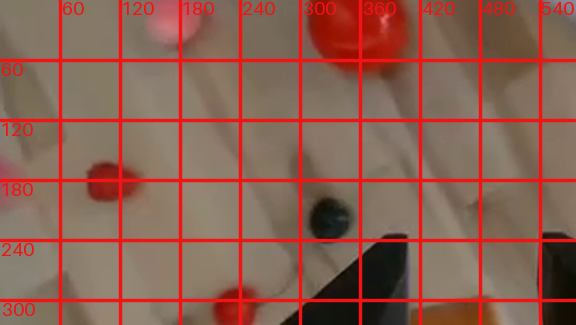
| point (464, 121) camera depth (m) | 0.345 |
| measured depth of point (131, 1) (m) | 0.399 |
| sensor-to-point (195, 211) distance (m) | 0.388 |
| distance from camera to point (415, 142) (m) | 0.353 |
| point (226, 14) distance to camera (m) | 0.383 |
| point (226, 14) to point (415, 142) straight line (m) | 0.134 |
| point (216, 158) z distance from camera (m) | 0.384 |
